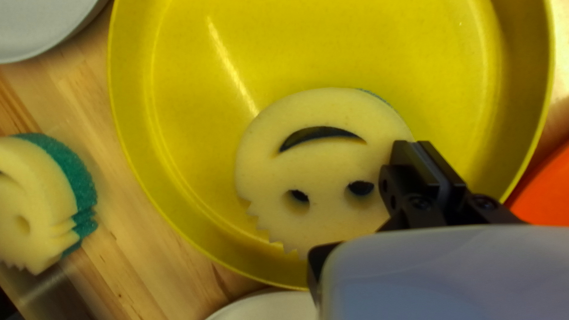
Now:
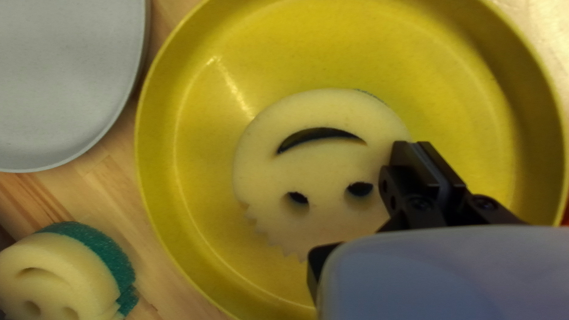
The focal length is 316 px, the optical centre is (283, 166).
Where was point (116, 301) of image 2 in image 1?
[72, 218]
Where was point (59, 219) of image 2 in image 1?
[26, 129]
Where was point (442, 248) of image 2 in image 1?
on the gripper
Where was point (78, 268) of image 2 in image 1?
[34, 171]
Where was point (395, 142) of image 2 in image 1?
on the gripper
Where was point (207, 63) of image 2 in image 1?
out of view
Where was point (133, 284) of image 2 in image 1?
[95, 207]
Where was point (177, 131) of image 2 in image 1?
[156, 37]
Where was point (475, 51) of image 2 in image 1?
out of view
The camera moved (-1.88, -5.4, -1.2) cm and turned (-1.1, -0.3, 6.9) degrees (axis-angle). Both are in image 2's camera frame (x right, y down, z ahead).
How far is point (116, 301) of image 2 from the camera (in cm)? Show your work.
Same point in image 1: (72, 218)
Lens distortion: small
With the camera's turn undone = (72, 218) rotated by (1.1, 0.3, -6.9) degrees = (83, 236)
Disparity in y = 236 − 301 = -65 px
Pixels from centre = 236 − 166 = 70 px
Depth = (focal length × move down − pixels from centre × move ahead) / disparity = (316 × (-5.4) − 70 × (-1.2)) / (-65) = (-1706.4 − (-84)) / (-65) = -1622.4 / (-65) = 25.0 cm
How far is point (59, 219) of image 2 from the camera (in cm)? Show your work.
Same point in image 1: (26, 129)
Lens distortion: small
With the camera's turn undone = (26, 129) rotated by (1.1, 0.3, -6.9) degrees = (25, 154)
Disparity in y = 154 − 219 = -65 px
Pixels from centre = 154 − 166 = -12 px
Depth = (focal length × move down − pixels from centre × move ahead) / disparity = (316 × (-5.4) − (-12) × (-1.2)) / (-65) = (-1706.4 − 14.4) / (-65) = -1720.8 / (-65) = 26.5 cm
